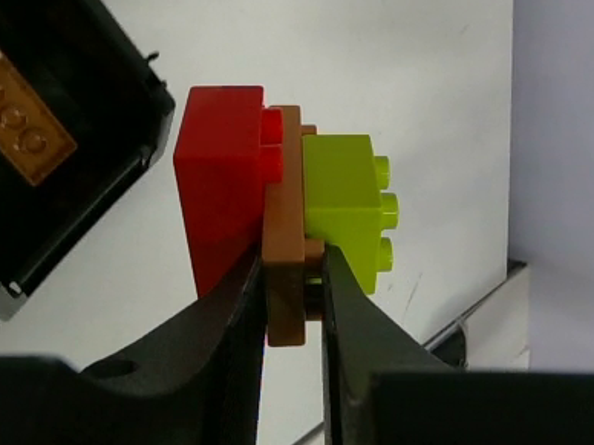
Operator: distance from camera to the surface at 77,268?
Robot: Approximately 34.9 centimeters.
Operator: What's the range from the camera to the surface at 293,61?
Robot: That's 44.4 centimeters.
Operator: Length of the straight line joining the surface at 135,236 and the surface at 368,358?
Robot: About 31.3 centimeters, straight-line.
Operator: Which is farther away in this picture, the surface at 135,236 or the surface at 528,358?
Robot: The surface at 528,358 is more distant.
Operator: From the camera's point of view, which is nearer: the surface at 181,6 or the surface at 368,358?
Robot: The surface at 368,358 is closer to the camera.
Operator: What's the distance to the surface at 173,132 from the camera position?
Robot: 37.7 centimeters.
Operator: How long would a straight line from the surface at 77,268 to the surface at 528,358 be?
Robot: 73.3 centimeters
